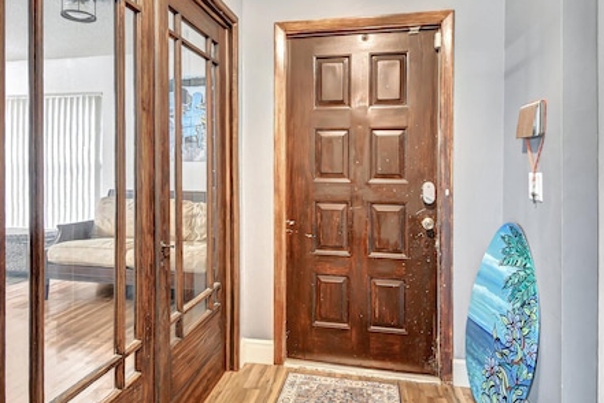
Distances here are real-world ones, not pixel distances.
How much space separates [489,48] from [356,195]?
112 cm

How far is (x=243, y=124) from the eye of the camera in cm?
267

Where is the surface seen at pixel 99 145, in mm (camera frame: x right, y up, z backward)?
(-673, 185, -1380)

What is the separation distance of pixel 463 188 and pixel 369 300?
2.86ft

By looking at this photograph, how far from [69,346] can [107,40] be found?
993 millimetres

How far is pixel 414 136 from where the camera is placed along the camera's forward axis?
2528 millimetres

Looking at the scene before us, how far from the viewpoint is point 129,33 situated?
59.8 inches

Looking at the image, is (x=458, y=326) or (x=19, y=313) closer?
(x=19, y=313)

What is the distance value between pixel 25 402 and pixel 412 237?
2.03 meters

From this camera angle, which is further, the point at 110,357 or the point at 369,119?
the point at 369,119

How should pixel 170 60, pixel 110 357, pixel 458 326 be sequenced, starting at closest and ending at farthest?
pixel 110 357 < pixel 170 60 < pixel 458 326

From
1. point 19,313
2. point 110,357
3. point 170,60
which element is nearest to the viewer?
point 19,313

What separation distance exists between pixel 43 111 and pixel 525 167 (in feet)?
6.72

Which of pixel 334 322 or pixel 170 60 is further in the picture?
pixel 334 322

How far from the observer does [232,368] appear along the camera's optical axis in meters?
2.63

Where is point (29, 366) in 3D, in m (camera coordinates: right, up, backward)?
(-0.73, -0.44, -1.13)

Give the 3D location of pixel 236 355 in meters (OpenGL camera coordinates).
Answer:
(-0.41, -0.94, -2.63)

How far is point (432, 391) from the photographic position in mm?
2456

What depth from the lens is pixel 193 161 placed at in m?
2.12

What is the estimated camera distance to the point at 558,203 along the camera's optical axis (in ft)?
5.77

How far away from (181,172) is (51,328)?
3.06 ft

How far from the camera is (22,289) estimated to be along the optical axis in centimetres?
110

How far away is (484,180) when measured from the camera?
2474mm
